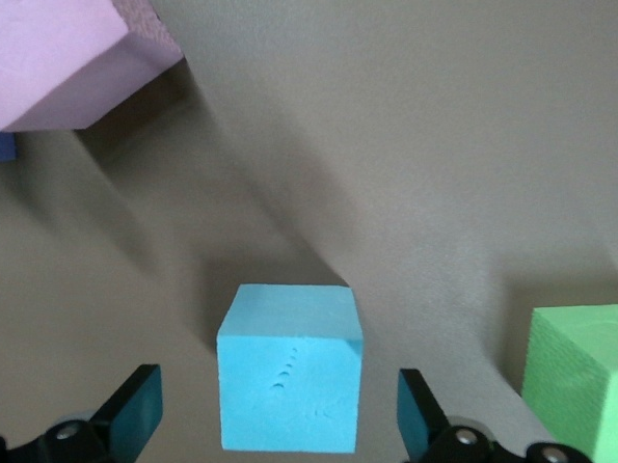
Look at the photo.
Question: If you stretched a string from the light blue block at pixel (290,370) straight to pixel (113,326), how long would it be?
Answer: 12.1 centimeters

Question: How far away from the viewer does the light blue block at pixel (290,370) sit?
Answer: 17.0 centimeters

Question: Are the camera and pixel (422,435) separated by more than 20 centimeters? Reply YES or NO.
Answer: NO

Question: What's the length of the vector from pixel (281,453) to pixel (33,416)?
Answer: 15.7 centimeters

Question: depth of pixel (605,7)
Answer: 18.7 centimeters

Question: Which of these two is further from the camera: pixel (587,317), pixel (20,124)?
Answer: pixel (587,317)

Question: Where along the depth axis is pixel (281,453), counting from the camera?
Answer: 25.4 centimeters

